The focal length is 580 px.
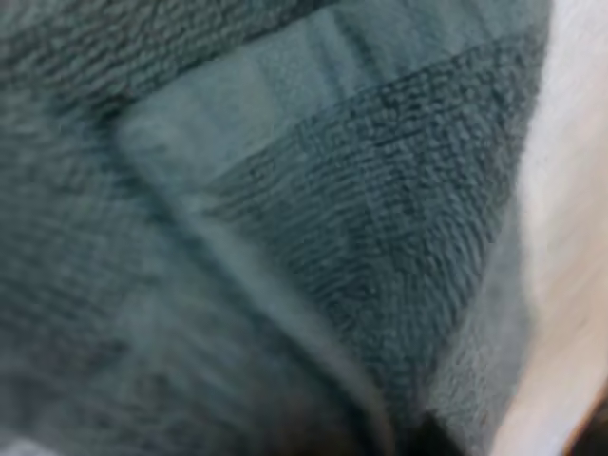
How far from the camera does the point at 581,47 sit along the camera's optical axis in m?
0.182

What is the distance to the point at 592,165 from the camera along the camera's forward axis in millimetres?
218

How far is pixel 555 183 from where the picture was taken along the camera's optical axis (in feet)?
0.647

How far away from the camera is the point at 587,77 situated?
7.57 inches

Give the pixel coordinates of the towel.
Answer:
(380, 219)

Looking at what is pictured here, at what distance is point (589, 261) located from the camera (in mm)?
247

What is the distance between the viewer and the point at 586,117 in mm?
201

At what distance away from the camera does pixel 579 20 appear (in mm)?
176

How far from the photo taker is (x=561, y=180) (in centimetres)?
20.0

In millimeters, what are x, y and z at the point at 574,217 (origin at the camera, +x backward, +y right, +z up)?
(-219, 97, 8)
